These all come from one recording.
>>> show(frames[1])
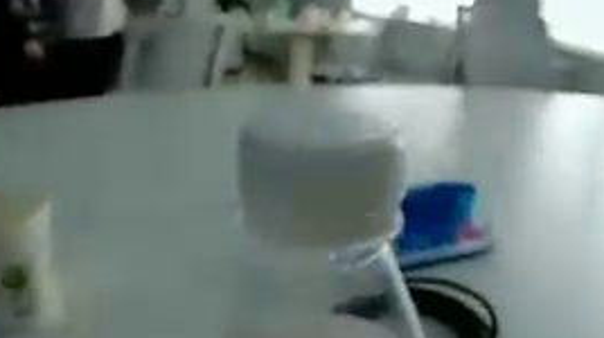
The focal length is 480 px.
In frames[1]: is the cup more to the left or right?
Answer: left
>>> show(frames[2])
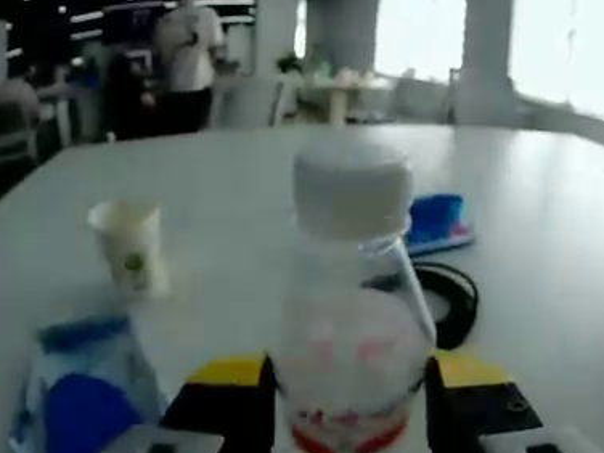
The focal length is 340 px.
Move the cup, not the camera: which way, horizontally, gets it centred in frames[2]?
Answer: right
